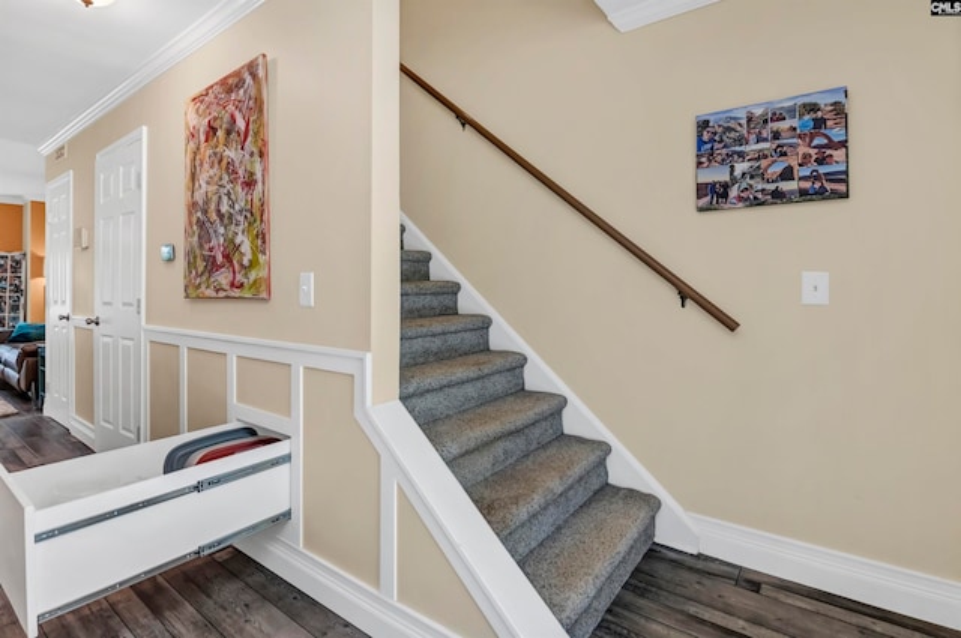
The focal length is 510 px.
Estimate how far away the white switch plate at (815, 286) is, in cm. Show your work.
Endpoints: (815, 271), (815, 305)
Physical span ≈ 12.9 cm
Span in the image = 305 - 271 = 34 px
Distance = focal length · physical span / span in the image = 510 · 12.9 / 34 = 193.5 cm
